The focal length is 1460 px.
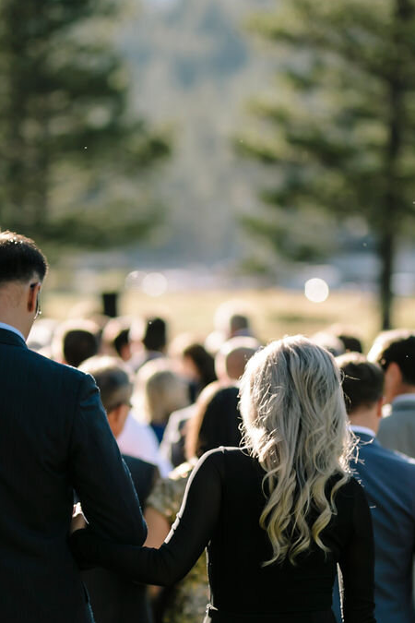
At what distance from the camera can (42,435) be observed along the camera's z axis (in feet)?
12.6

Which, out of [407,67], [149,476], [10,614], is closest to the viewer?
[10,614]

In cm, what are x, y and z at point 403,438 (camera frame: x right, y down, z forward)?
(83, 54, 617)

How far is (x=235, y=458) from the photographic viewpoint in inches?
155

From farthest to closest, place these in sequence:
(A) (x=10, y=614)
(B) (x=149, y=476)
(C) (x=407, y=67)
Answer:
1. (C) (x=407, y=67)
2. (B) (x=149, y=476)
3. (A) (x=10, y=614)

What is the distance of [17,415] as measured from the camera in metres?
3.83

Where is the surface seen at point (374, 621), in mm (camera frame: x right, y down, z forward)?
(485, 895, 4179)

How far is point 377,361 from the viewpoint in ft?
19.8

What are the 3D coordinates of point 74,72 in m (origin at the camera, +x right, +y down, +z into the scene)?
(-3.42, -6.08, 38.20)

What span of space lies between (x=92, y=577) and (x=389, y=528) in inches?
46.3

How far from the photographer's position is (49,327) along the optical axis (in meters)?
9.58

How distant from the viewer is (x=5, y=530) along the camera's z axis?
12.5ft

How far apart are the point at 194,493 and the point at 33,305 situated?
692mm

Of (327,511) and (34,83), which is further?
(34,83)

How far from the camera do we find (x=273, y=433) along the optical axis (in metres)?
3.88

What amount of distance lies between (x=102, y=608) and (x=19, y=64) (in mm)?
33853

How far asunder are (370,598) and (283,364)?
76 centimetres

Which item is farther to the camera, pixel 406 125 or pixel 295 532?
pixel 406 125

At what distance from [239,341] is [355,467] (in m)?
1.30

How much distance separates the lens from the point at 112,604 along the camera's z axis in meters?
5.51

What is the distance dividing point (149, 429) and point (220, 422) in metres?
1.84

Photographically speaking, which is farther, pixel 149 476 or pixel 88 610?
pixel 149 476

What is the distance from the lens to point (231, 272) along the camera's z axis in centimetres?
3896
